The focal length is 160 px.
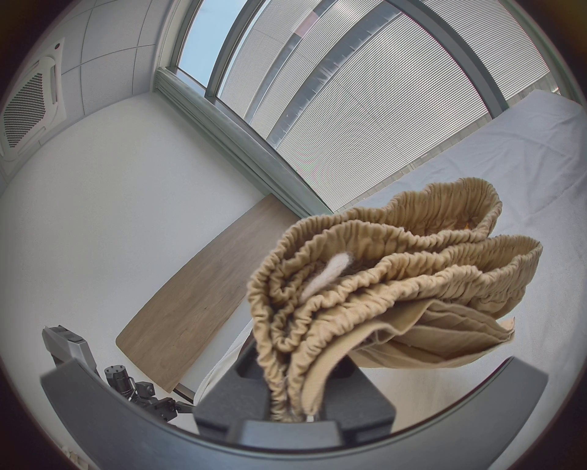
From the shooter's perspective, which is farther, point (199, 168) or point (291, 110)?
point (199, 168)

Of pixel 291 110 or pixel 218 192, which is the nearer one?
pixel 291 110

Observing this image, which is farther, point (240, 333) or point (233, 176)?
point (233, 176)

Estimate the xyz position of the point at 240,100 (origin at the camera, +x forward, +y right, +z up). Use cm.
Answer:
(107.2, -45.5, 116.1)

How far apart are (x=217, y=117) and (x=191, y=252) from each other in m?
1.078

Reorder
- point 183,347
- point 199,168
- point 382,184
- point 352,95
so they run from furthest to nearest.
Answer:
point 199,168 → point 382,184 → point 352,95 → point 183,347

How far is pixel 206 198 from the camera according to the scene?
3.539 ft

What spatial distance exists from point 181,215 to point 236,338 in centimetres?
84.5

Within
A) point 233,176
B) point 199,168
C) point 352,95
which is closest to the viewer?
point 352,95

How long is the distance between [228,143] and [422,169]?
138.4 centimetres

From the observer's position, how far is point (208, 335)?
70.6cm

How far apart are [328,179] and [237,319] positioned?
3.746ft

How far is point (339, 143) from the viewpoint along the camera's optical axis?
950mm

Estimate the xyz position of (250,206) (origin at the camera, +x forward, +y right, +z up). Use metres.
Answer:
(1.267, -0.353, 0.242)

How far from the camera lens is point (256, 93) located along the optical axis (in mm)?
977

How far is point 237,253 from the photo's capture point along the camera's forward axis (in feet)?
3.279

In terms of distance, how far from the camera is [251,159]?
1173 millimetres

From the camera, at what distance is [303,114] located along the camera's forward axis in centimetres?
94.2

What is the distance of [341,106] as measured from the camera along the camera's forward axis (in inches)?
31.22

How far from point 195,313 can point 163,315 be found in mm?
178

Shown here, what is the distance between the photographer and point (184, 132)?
3.805 feet

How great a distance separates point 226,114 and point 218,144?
0.278 metres

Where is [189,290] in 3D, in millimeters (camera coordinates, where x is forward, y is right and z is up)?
(759, -581, -304)
